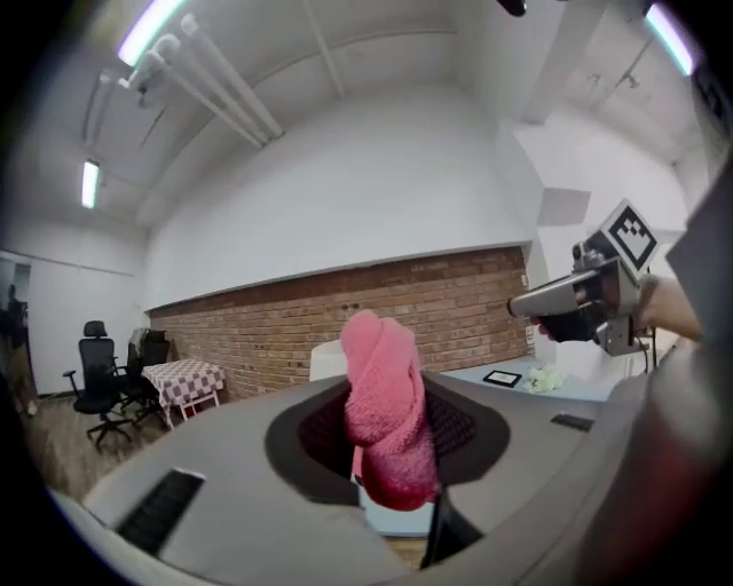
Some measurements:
(1) Give an estimate of the distance between the cloth @ (388, 410) and the shade @ (324, 358).
(A) 0.229 m (B) 0.129 m
Solution: A
(2) How much is the distance from the spot at pixel (265, 335) to the spot at pixel (308, 377)?
(A) 0.113 m (B) 0.446 m (C) 0.225 m
Solution: B
(3) Measure the straight-line distance from the spot at pixel (330, 188) to the spot at pixel (518, 193).
(A) 0.633 m (B) 1.108 m (C) 1.940 m
Solution: B
(4) Which one is less deep in the scene, the shade @ (324, 358) or the cloth @ (388, 410)?
(A) the cloth (B) the shade
Solution: A
(5) is the spot at pixel (330, 188) further away than 1.5 m from cam
(A) Yes (B) No
Solution: B
(6) Length of the straight line joining the spot at pixel (266, 175) and the spot at pixel (266, 340)?
(A) 1.279 m (B) 2.700 m (C) 5.700 m (D) 0.606 m
Solution: A
(7) From the camera, how far is the spot at pixel (266, 175)?
(A) 1.083 m (B) 0.701 m
Solution: A
